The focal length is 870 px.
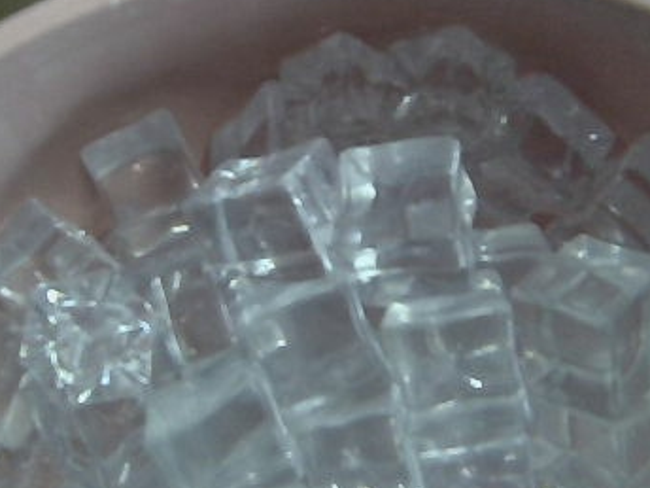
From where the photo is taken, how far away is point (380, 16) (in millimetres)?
145

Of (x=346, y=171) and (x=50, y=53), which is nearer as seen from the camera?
(x=50, y=53)

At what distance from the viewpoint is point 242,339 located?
16.0cm

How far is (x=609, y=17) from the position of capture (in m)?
0.118

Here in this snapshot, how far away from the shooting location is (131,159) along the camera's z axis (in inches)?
6.76

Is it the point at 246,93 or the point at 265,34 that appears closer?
the point at 265,34

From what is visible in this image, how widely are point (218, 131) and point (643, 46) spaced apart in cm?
8.6

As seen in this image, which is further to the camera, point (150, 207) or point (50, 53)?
point (150, 207)

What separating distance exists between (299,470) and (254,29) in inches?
3.17

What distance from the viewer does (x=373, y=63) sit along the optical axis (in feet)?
0.522

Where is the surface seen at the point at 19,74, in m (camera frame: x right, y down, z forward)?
(-0.042, -0.023, 0.118)

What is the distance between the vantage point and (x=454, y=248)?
0.157m

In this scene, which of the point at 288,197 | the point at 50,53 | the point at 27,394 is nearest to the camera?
the point at 50,53

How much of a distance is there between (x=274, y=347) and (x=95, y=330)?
0.033 meters

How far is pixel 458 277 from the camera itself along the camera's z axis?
6.23 inches

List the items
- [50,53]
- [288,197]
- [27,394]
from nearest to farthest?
[50,53] < [288,197] < [27,394]

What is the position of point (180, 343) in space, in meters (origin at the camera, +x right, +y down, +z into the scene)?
(-0.027, 0.018, 0.163)

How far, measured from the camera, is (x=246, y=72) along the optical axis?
168 millimetres

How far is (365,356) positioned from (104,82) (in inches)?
2.63

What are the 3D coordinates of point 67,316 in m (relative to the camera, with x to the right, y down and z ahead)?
(-0.047, 0.013, 0.159)

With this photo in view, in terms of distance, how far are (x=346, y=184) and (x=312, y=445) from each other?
4.8cm

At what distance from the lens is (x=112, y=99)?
0.525ft
